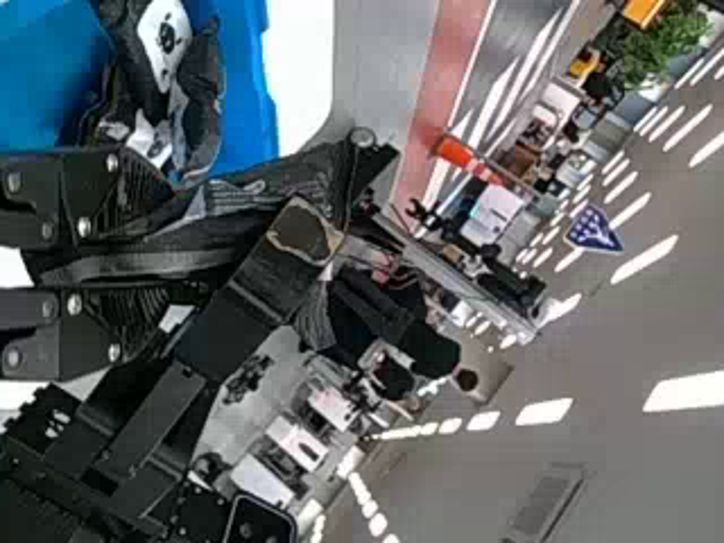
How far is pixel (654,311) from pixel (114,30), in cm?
about 527.2 cm
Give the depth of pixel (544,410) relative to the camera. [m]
about 5.224 m
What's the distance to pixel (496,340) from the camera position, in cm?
about 760.4 cm
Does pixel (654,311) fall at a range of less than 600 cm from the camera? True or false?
true
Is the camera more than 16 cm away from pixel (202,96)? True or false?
true
